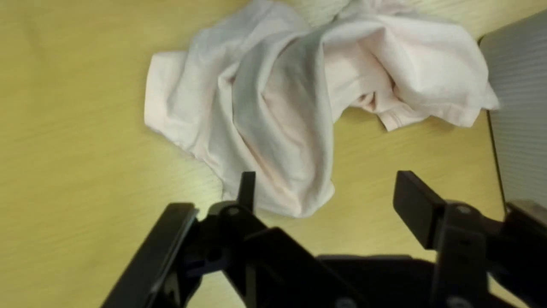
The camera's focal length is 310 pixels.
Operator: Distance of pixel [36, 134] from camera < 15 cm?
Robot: nope
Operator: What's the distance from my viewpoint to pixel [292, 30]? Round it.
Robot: approximately 32 cm
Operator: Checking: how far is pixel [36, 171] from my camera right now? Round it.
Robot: approximately 33 cm
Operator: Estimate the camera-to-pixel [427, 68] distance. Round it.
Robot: approximately 32 cm
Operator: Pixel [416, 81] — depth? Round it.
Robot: approximately 32 cm
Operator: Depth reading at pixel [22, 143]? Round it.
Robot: approximately 32 cm
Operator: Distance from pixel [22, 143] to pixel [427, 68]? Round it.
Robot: approximately 42 cm
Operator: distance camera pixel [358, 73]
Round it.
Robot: approximately 34 cm
